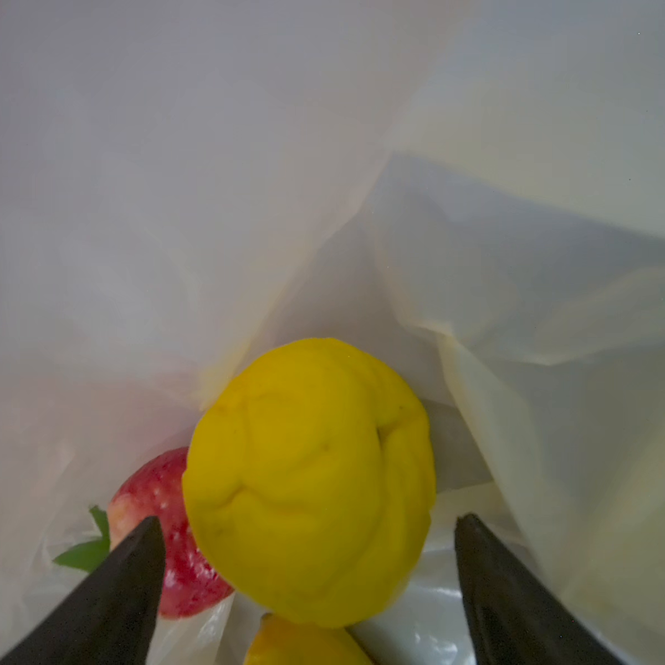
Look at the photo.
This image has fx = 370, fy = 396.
Question: If the photo is cropped starting at the lower edge, would the red fruit near 185,566 be removed before the bumpy yellow fruit near 308,460?
Answer: yes

Question: Suppose someone exchanges the positions of the red fruit near 185,566 and the bumpy yellow fruit near 308,460; where would the red fruit near 185,566 sit relative to the bumpy yellow fruit near 308,460 in the photo, right or left?
Answer: right

Question: If the red fruit near 185,566 were shoved straight toward the bumpy yellow fruit near 308,460, which way would it slide in the camera's view, right or left?
Answer: right

